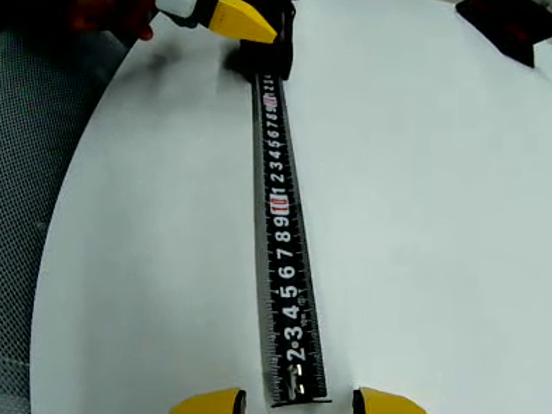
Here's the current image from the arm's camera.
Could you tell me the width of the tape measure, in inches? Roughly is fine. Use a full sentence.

The true width of the tape measure is 1 inch.

